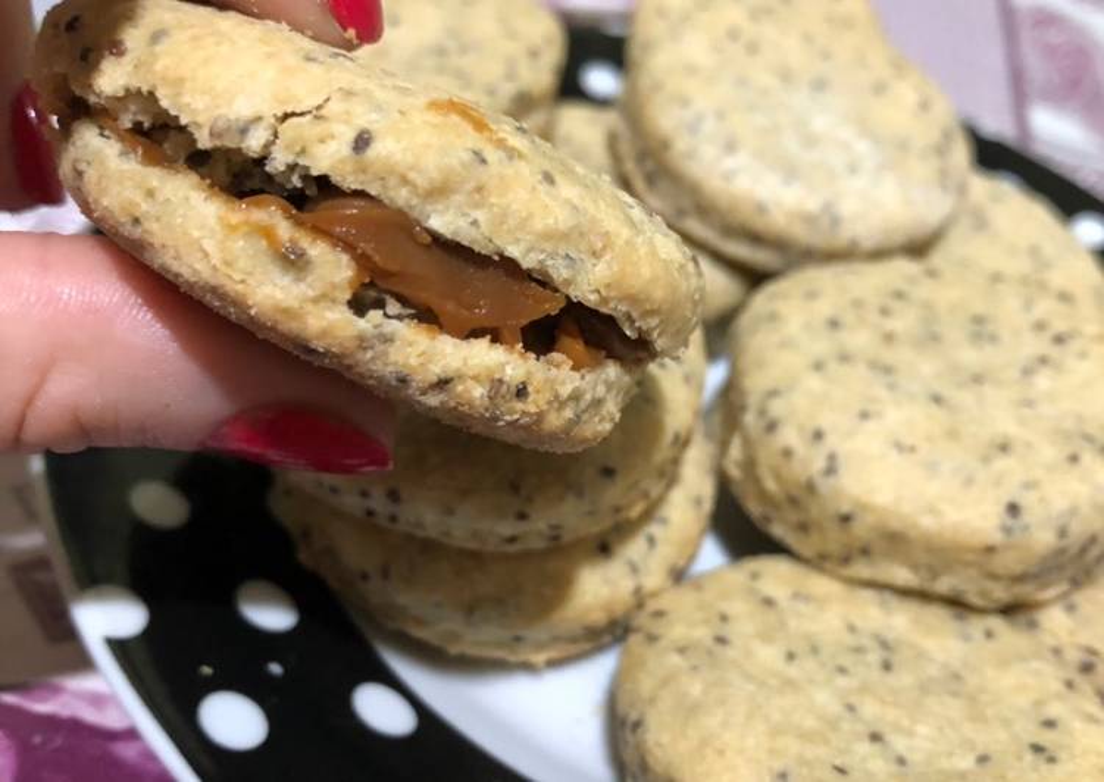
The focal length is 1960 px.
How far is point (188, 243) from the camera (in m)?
0.209
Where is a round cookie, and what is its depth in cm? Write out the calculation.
Position in the image: (509, 585)
Edges: (324, 576), (690, 559)
Apparent span = √((690 − 324)² + (576 − 559)²) = 366 px
Real span ≈ 5.1 cm
Depth = focal length × real span ÷ apparent span = 1960 × 5.1 ÷ 366 = 27.3 cm
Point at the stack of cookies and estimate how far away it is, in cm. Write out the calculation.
Position in the image: (519, 528)
Edges: (307, 563), (713, 484)
Apparent span = √((713 − 307)² + (563 − 484)²) = 414 px
Real span ≈ 5.8 cm
Depth = focal length × real span ÷ apparent span = 1960 × 5.8 ÷ 414 = 27.5 cm
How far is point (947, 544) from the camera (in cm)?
27.0
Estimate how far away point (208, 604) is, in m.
0.263
